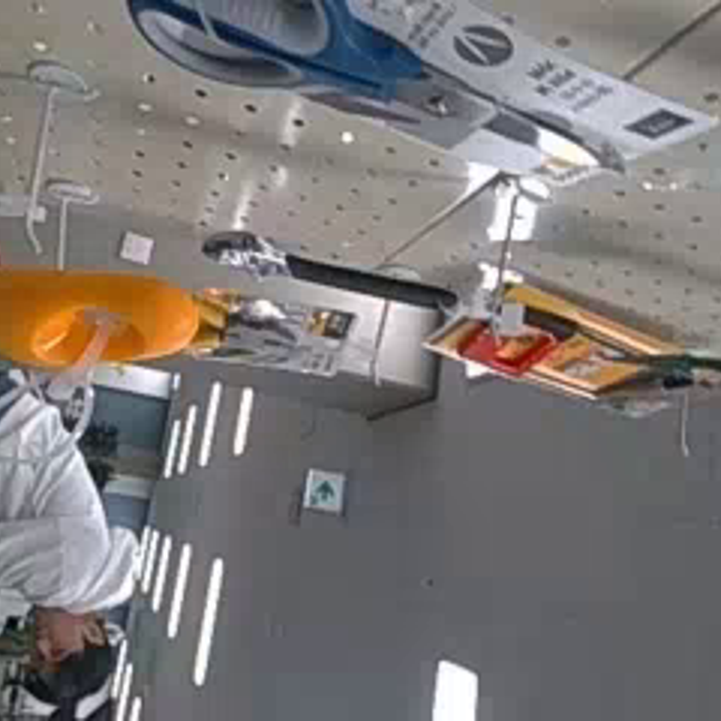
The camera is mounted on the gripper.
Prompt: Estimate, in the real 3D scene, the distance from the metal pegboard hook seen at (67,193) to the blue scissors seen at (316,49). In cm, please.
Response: Looks like 36.8 centimeters.

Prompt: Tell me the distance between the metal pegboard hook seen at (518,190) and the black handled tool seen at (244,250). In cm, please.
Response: They're about 18.8 centimeters apart.

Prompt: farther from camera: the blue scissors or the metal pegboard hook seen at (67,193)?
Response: The metal pegboard hook is deeper.

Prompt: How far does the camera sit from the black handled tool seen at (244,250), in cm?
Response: It's about 34.1 centimeters away.

